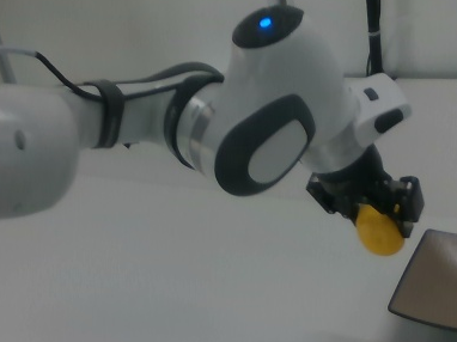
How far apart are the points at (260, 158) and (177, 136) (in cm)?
9.7
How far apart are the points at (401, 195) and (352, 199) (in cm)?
7.2
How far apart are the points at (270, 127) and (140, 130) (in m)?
0.15
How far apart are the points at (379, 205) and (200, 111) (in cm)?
26.5
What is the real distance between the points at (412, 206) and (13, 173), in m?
0.47
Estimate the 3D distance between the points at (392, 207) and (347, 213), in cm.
6.7
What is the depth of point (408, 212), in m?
0.84
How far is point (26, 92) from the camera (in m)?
0.57
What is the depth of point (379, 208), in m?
0.85
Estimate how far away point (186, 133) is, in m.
0.71
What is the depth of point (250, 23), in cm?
68.6
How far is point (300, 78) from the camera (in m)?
0.68
